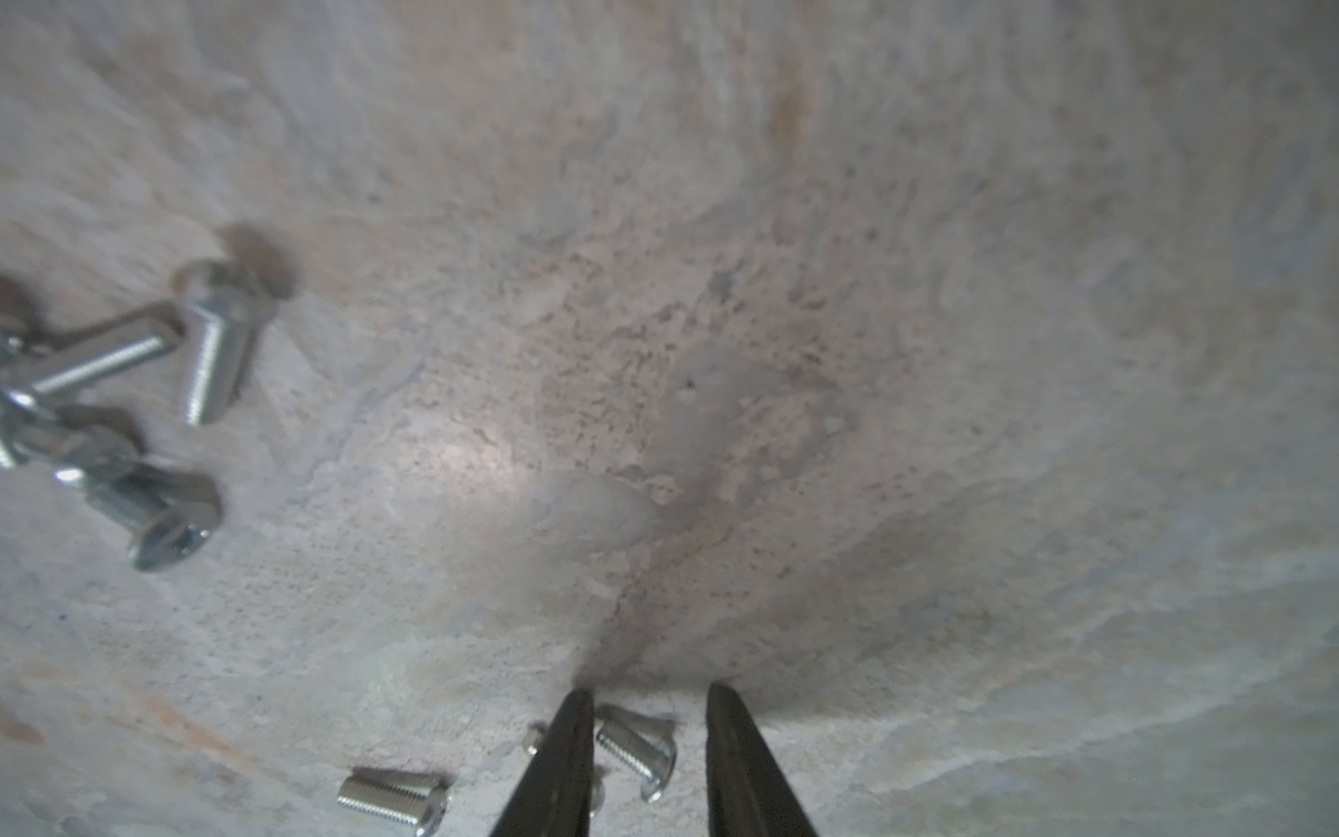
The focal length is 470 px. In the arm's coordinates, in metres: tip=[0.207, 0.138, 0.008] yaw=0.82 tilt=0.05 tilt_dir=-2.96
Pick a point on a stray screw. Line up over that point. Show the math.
Stray screw: at (648, 757)
Where the gripper would land: (652, 705)
Gap right in the picture ≈ -0.001 m
Gap up in the picture ≈ -0.012 m
Picture right, in the arm's axes = (cos(yaw), sin(yaw)) = (cos(0.82), sin(0.82)) = (0.682, 0.731)
Picture up, in the arm's axes = (-sin(yaw), cos(yaw)) = (-0.731, 0.682)
Move = gap right × picture right + gap up × picture up = -0.001 × (0.682, 0.731) + (-0.012) × (-0.731, 0.682) = (0.008, -0.009) m
Target = tip + move = (0.207, 0.138) + (0.008, -0.009) = (0.215, 0.129) m
Distance to move = √(0.008² + (-0.009)²) = 0.012 m
Already lined up (within 0.02 m)? 0.012 < 0.02, so yes
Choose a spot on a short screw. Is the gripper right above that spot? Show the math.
Short screw: at (169, 530)
Where the gripper would land: (652, 705)
Gap right in the picture ≈ -0.076 m
Gap up in the picture ≈ 0.044 m
Picture right, in the arm's axes = (cos(yaw), sin(yaw)) = (cos(0.82), sin(0.82)) = (0.682, 0.731)
Picture up, in the arm's axes = (-sin(yaw), cos(yaw)) = (-0.731, 0.682)
Move = gap right × picture right + gap up × picture up = -0.076 × (0.682, 0.731) + 0.044 × (-0.731, 0.682) = (-0.084, -0.026) m
Target = tip + move = (0.207, 0.138) + (-0.084, -0.026) = (0.123, 0.112) m
Distance to move = √((-0.084)² + (-0.026)²) = 0.088 m
Lined up (within 0.02 m)? 0.088 ≥ 0.02, so no
